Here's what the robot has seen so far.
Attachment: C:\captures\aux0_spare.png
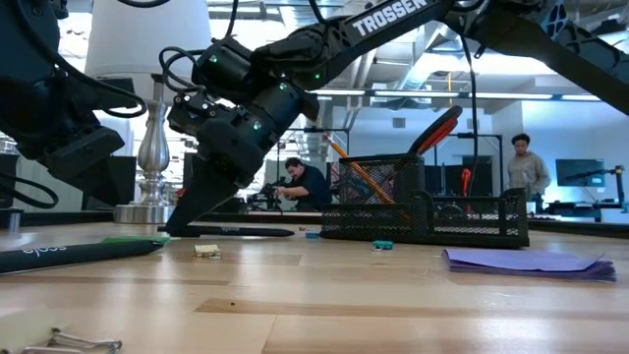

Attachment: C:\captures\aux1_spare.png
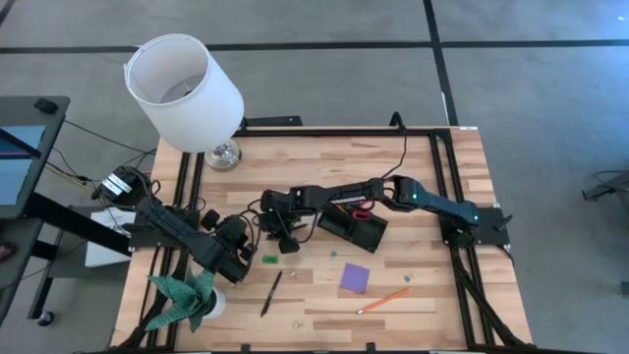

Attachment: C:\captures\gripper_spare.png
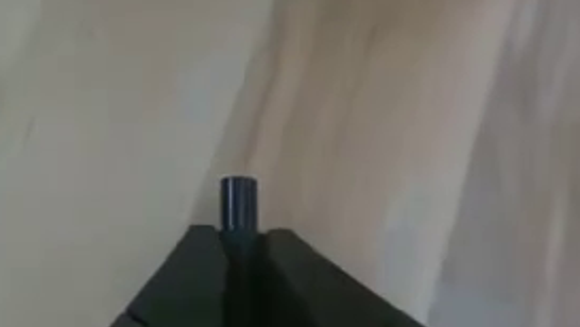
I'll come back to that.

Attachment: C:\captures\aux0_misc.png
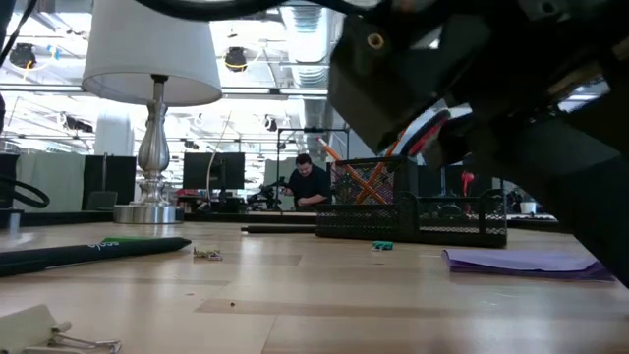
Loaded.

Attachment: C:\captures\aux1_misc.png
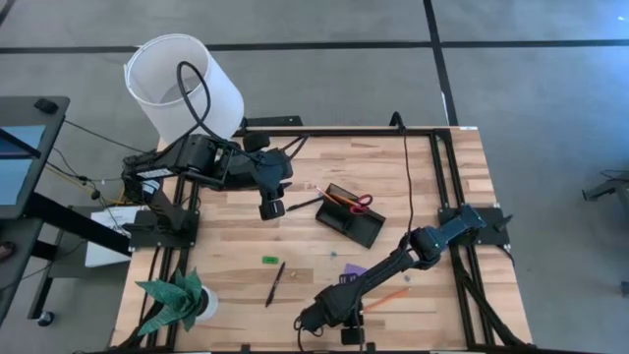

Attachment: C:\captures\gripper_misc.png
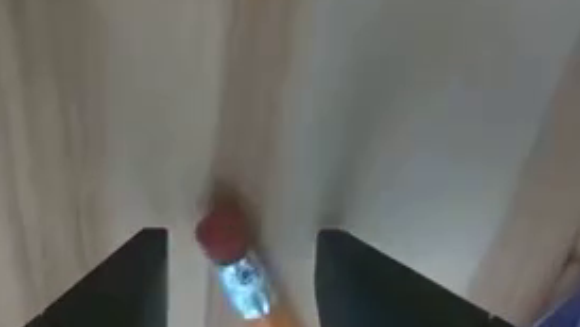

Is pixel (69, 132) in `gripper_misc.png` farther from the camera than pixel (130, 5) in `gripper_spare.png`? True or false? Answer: False.
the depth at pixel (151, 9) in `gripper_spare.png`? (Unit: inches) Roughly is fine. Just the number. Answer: 5
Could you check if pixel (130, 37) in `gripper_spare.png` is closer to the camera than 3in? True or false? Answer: False.
